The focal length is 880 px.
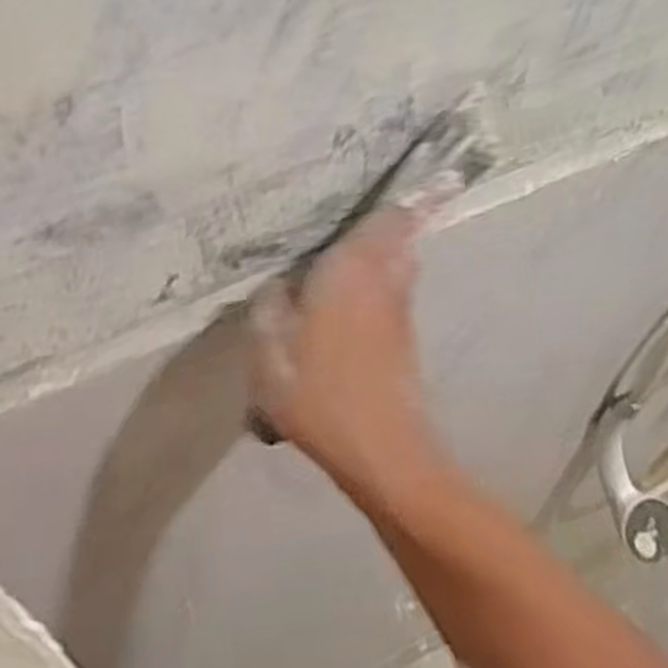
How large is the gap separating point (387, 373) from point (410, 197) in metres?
0.10

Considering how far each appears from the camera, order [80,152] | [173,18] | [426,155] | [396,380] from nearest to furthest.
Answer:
[173,18], [80,152], [396,380], [426,155]

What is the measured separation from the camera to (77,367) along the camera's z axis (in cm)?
44.7

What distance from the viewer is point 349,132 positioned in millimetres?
408

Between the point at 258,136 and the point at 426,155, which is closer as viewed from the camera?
the point at 258,136

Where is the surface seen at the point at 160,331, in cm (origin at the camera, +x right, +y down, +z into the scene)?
(-8.8, -0.3, 45.0)

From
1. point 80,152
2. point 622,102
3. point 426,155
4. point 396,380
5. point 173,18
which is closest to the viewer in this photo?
point 173,18

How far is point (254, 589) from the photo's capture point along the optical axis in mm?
1385

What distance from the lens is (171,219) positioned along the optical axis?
0.40m

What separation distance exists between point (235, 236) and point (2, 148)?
0.445 ft

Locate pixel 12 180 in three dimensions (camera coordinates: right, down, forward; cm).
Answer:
(-12.5, -6.0, 33.4)

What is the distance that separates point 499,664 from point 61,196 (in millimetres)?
244

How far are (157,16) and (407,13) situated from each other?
114mm

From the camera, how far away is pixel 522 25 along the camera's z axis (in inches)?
15.91

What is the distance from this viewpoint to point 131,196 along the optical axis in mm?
374

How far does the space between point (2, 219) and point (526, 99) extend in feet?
0.87

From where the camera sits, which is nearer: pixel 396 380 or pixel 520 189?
pixel 396 380

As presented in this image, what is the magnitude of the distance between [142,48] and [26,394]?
0.20 metres

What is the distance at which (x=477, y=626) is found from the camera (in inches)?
13.75

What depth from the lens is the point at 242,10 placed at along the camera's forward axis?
1.048 ft

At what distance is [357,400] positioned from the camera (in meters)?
0.37

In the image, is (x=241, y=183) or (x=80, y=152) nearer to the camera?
(x=80, y=152)

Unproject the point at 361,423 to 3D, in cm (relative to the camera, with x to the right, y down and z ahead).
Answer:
(1.0, 3.4, 36.2)
